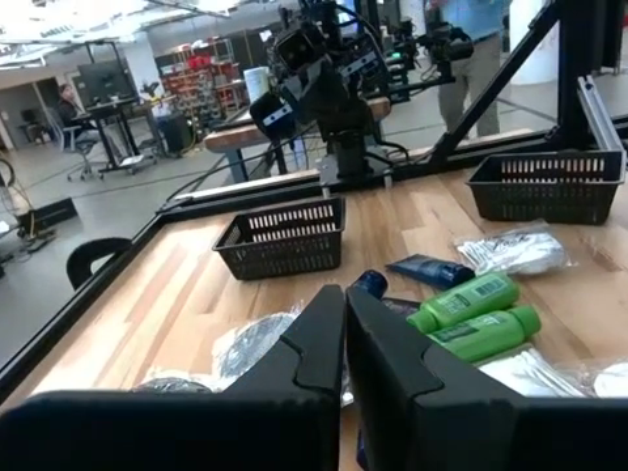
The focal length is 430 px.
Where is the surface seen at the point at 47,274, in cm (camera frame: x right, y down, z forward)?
(-205.7, 29.8, 319.8)

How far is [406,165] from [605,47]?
36.5cm

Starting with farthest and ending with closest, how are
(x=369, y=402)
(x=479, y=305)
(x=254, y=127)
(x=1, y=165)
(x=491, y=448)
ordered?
(x=1, y=165) > (x=254, y=127) > (x=479, y=305) > (x=369, y=402) > (x=491, y=448)

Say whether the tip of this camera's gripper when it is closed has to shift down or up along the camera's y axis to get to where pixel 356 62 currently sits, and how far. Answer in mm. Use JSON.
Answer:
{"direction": "up", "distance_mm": 236}

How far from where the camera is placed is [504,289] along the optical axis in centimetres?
35.7

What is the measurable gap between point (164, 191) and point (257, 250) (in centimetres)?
446.6

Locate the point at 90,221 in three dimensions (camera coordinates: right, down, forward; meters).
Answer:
(-2.254, -0.138, 4.208)

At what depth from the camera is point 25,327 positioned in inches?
96.63

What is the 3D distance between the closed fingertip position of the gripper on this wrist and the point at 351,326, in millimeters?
21

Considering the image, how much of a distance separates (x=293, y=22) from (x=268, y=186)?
33.7cm

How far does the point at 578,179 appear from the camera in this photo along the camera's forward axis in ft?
1.784

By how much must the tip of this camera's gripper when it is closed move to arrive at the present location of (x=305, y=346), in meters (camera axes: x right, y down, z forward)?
(-0.009, -0.001, -0.037)

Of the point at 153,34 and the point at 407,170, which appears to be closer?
the point at 407,170

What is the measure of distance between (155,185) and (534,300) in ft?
16.308

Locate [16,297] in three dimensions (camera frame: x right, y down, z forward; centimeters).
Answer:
(-208.3, 43.5, 288.5)

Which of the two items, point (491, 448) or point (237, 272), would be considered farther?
point (237, 272)

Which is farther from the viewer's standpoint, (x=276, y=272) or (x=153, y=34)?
(x=153, y=34)

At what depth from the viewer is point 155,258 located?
2.136 ft

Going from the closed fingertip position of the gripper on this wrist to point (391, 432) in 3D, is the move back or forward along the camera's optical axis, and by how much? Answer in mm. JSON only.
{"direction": "back", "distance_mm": 42}

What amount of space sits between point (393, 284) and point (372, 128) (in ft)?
1.203

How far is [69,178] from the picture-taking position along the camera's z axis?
4.920 metres

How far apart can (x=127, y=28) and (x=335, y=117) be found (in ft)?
15.983

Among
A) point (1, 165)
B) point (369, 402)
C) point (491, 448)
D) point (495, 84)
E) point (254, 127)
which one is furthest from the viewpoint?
point (1, 165)

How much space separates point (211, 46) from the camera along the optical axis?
4.610 meters

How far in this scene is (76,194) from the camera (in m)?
4.858

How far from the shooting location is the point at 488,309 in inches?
13.75

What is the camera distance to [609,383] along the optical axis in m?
0.258
